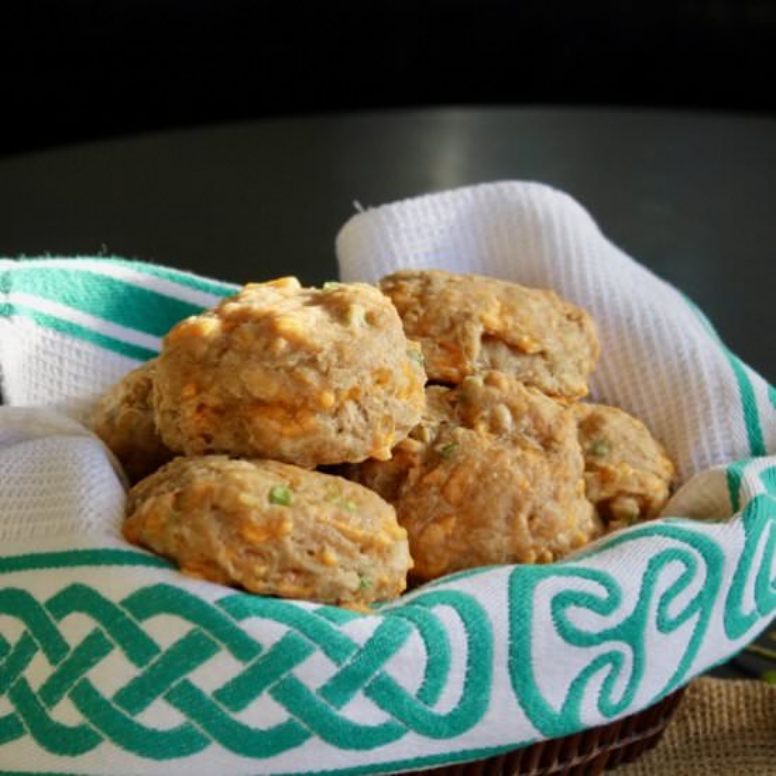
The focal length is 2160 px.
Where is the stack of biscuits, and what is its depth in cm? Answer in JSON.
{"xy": [377, 436], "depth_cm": 54.3}
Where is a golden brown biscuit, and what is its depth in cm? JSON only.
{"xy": [271, 529], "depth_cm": 51.4}
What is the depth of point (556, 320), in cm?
62.2
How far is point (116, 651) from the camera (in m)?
0.515
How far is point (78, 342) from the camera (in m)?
0.642
